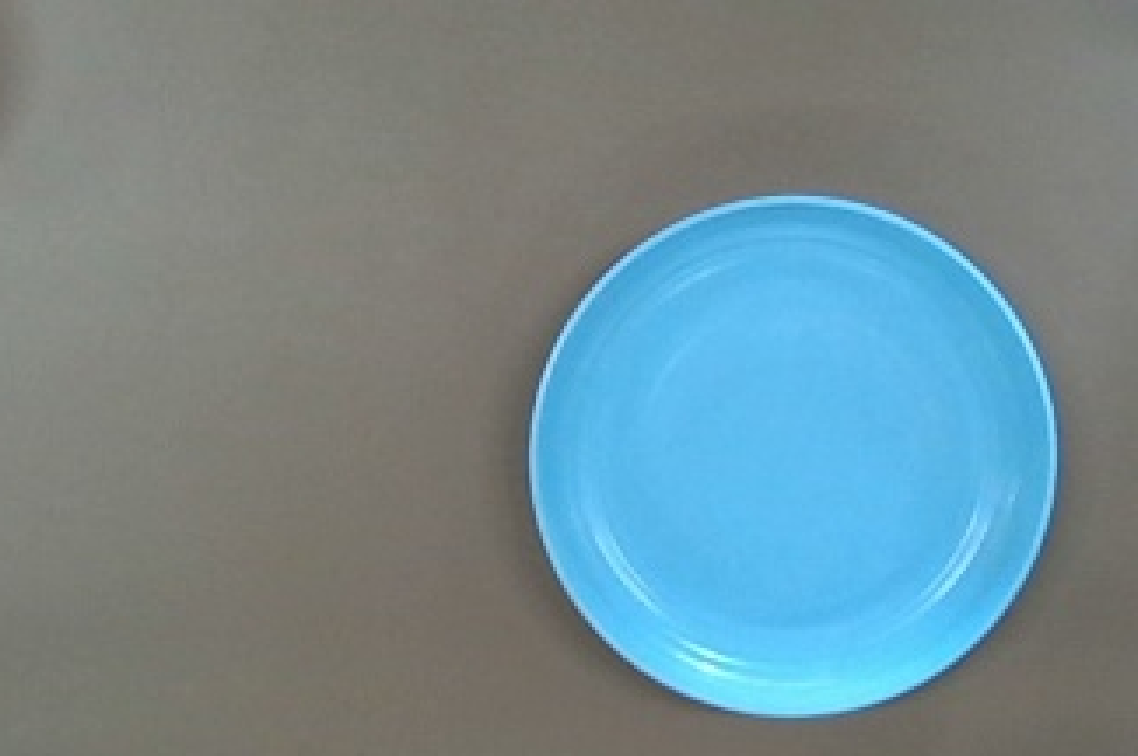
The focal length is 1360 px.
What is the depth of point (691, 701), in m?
0.55
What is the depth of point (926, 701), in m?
0.54
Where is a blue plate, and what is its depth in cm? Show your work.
Location: (793, 414)
Edge pixels: (530, 456), (1055, 456)
Size in pixels = 1055 - 530 = 525 px
Real size: about 20.1 cm
Distance from the camera = focal length * real size / size in pixels = 1360 * 20.1 / 525 = 52.1 cm
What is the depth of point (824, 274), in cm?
52.5
